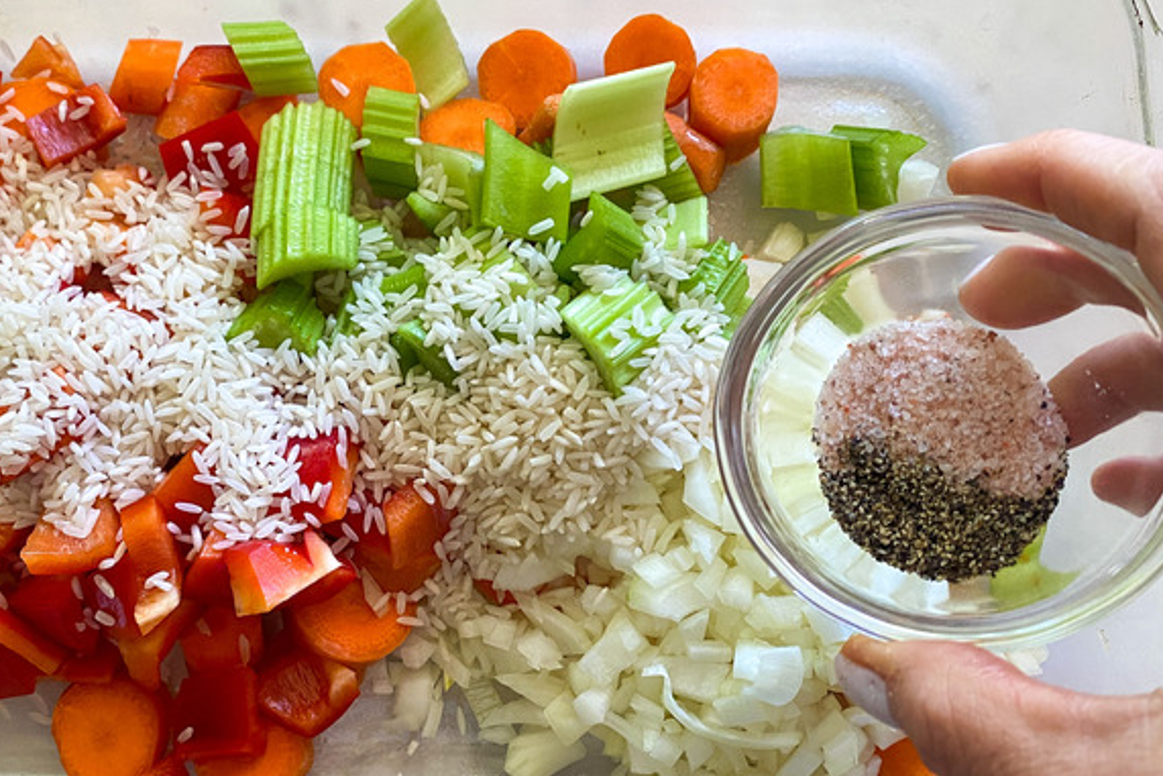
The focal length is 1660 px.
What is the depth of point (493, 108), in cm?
36.6
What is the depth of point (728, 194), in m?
0.37
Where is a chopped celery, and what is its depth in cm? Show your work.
Pixel: (304, 194)
Edge pixels: (296, 275), (310, 104)
Size in the image = sqrt((310 - 296)**2 + (275 - 104)**2) = 172 px
Real size ~ 3.5 cm
Distance = focal length * real size / size in the image = 1660 * 3.5 / 172 = 33.8 cm
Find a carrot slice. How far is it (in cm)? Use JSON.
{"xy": [259, 768], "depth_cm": 35.6}
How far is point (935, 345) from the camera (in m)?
0.31
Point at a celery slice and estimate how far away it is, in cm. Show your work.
Pixel: (614, 131)
Edge pixels: (573, 198), (667, 62)
Size in the image = sqrt((667 - 573)**2 + (198 - 62)**2) = 165 px
Real size ~ 3.5 cm
Distance = focal length * real size / size in the image = 1660 * 3.5 / 165 = 35.2 cm
